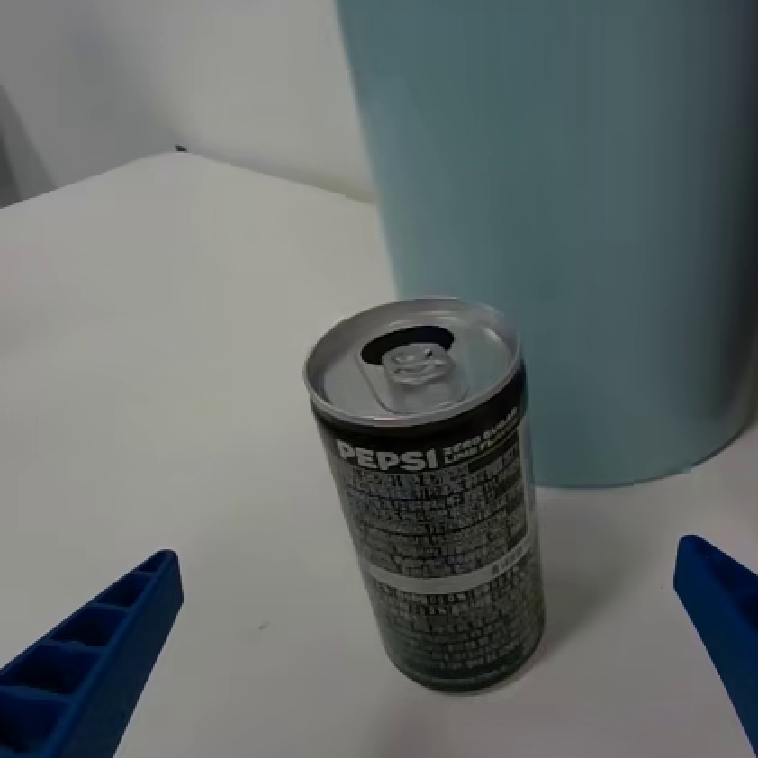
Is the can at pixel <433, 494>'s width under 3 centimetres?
no

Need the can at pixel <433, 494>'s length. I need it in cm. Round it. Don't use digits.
eleven centimetres

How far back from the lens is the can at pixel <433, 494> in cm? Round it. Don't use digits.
sixteen centimetres

